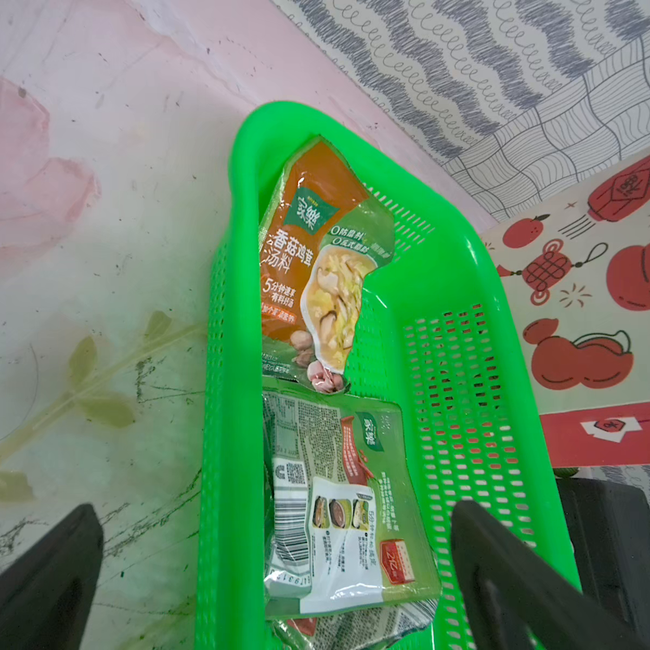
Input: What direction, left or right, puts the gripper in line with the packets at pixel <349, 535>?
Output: Hmm, right.
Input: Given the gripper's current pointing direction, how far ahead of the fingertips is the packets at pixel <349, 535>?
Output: About 8.8 cm, forward only.
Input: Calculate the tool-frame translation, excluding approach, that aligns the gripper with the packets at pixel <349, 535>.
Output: Go 4.7 cm to the right and 13.6 cm down.
